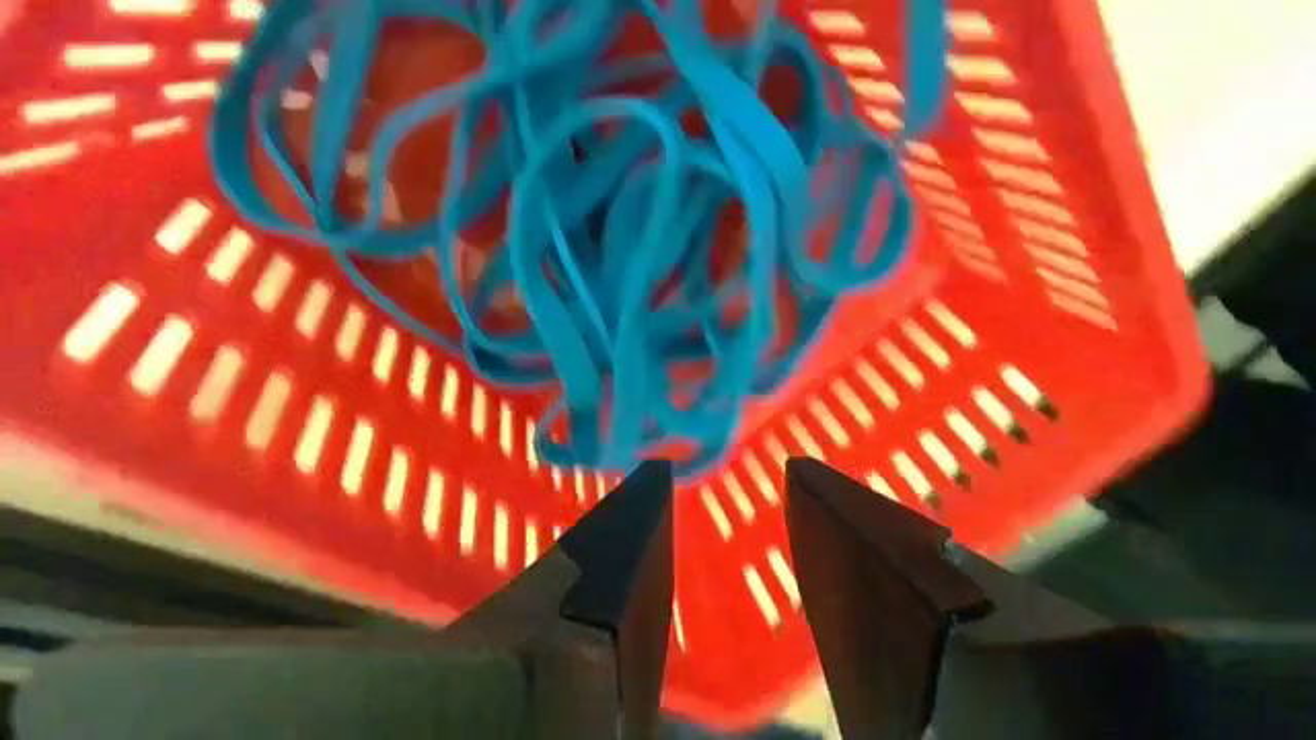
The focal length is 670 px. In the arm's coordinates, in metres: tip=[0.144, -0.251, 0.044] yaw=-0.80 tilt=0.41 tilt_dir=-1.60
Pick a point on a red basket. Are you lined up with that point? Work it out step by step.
Red basket: pixel (988, 309)
Spot straight below the gripper: (675, 394)
Gap right in the picture ~ 0.069 m
Gap up in the picture ~ 0.008 m
Picture right, in the arm's axes = (cos(yaw), sin(yaw)) = (cos(-0.80), sin(-0.80)) = (0.697, -0.717)
Picture up, in the arm's axes = (-sin(yaw), cos(yaw)) = (0.717, 0.697)
Move = gap right * picture right + gap up * picture up = 0.069 * (0.697, -0.717) + 0.008 * (0.717, 0.697) = (0.054, -0.044) m
Target = tip + move = (0.144, -0.251) + (0.054, -0.044) = (0.198, -0.295) m
Distance to move = sqrt(0.054**2 + (-0.044)**2) = 0.070 m
Lined up (within 0.02 m)? 0.070 >= 0.02, so no
